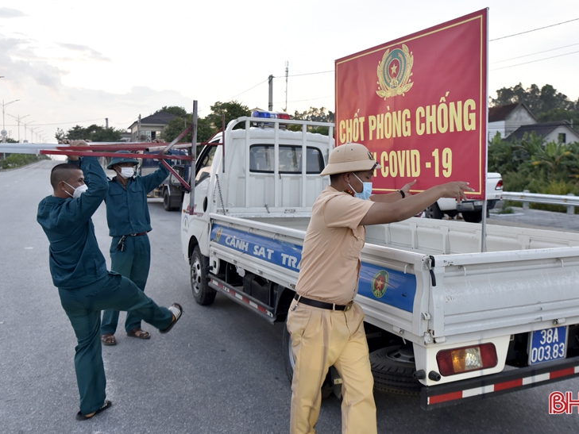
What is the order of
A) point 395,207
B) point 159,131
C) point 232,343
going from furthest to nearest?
point 159,131, point 232,343, point 395,207

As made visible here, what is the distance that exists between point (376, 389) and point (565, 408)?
67.3 inches

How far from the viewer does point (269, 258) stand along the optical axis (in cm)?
450

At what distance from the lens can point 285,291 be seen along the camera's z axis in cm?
440

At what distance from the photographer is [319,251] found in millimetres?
2901

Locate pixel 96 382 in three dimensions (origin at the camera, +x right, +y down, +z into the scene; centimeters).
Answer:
(-139, 119, 380)

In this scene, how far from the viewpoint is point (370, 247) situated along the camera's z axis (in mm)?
3249

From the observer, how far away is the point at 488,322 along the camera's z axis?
288 cm

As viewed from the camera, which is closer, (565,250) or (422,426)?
(565,250)

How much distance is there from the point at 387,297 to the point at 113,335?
3.50m

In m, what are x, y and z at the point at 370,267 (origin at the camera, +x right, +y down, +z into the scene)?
(0.50, 0.32, 3.26)

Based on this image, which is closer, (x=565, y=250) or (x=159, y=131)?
(x=565, y=250)

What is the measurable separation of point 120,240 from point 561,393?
419 centimetres

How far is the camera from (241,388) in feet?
14.0

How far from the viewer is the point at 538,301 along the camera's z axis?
3027 millimetres

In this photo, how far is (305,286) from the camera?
294cm

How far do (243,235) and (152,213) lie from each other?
14.5m

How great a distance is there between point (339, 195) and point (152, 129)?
2762 inches

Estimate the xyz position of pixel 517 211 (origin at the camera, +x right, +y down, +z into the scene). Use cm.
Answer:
(746, -18, 1716)

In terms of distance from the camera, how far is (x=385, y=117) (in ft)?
15.2

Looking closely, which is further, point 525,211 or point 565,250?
point 525,211

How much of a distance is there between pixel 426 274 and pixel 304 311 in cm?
69

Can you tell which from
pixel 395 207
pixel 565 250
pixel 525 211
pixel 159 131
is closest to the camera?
pixel 395 207
